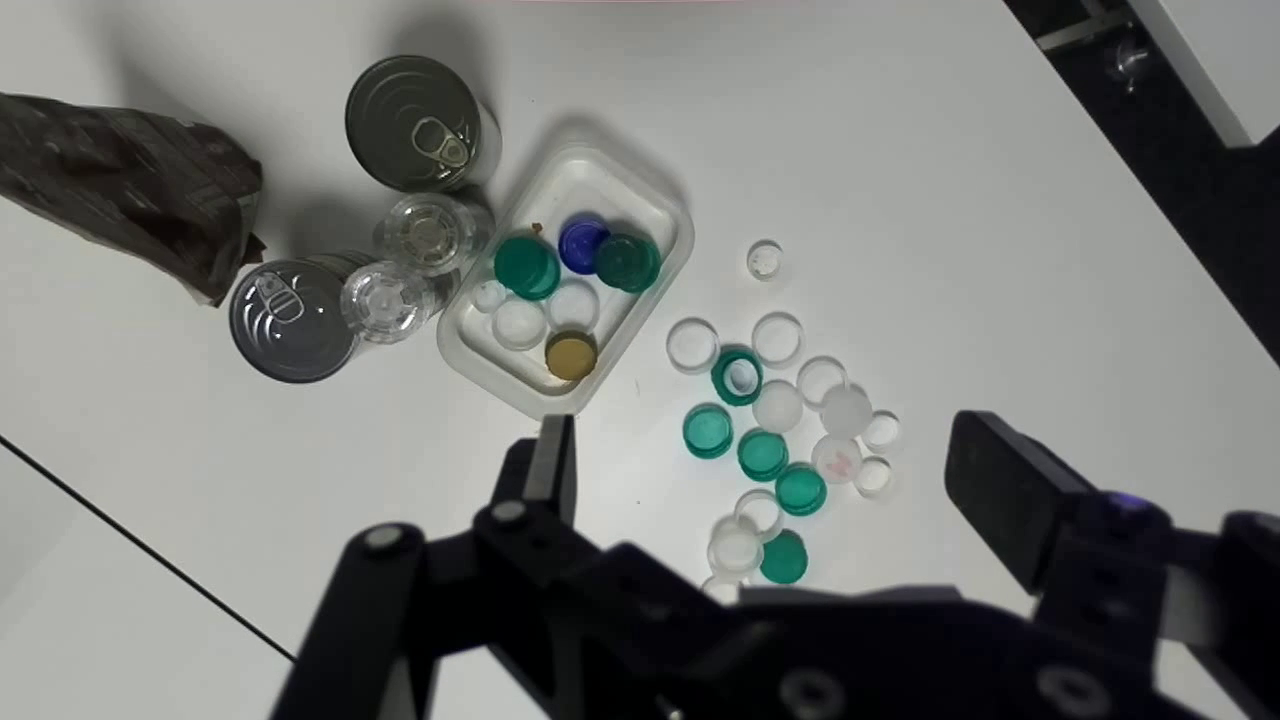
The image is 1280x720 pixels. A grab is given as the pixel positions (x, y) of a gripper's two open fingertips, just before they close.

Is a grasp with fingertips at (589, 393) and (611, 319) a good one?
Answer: No

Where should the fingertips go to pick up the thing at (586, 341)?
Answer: [[533, 349], [610, 354]]

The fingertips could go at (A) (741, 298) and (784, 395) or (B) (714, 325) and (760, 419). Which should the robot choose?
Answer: B

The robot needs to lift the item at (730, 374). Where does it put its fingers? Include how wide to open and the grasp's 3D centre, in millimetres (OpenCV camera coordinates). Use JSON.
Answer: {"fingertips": [[706, 401], [765, 346]], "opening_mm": 62, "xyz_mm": [83, 11, 531]}

